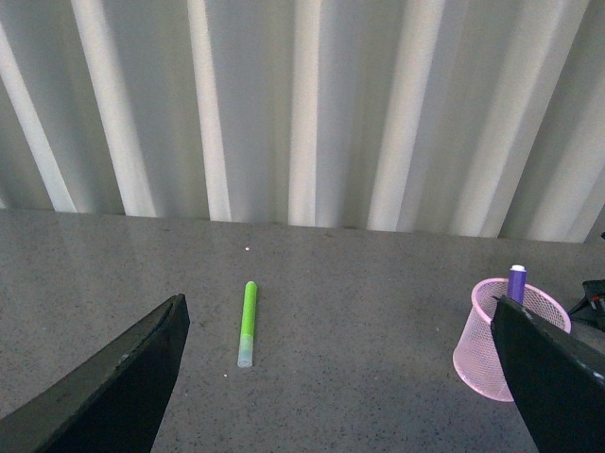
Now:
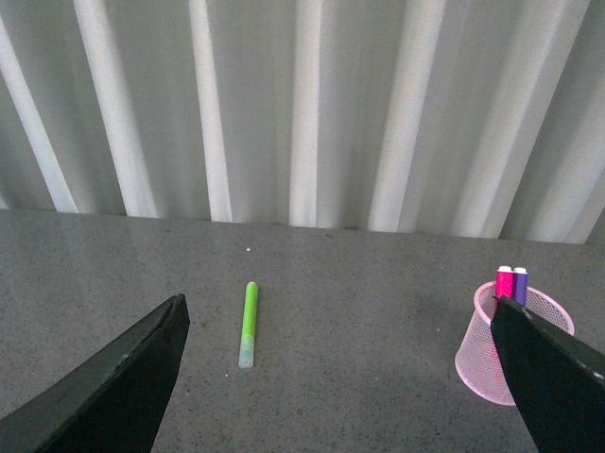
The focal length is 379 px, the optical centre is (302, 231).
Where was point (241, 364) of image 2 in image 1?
[240, 364]
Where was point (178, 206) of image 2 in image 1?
[177, 205]
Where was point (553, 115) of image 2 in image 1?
[552, 114]
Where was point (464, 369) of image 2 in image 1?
[463, 367]
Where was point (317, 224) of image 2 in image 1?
[316, 223]
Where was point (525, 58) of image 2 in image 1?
[524, 57]
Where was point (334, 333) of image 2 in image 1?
[333, 333]
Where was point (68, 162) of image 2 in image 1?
[67, 162]
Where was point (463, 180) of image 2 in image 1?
[462, 179]
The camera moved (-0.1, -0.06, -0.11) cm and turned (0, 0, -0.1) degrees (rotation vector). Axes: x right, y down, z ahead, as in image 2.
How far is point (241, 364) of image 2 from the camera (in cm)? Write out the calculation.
In image 1: (240, 364)
Lens distortion: small
Without the rotation = (240, 364) rotated by (0, 0, 0.1) degrees = (240, 364)
Parallax in x = 240 - 241 = -1 px, too small to triangulate
Depth ≈ 41.6 cm
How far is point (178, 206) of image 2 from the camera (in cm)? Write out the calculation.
In image 1: (177, 205)
Lens distortion: small
Without the rotation = (177, 205) rotated by (0, 0, 0.1) degrees = (177, 205)
Parallax in x = 177 - 178 = -1 px, too small to triangulate
Depth ≈ 72.1 cm
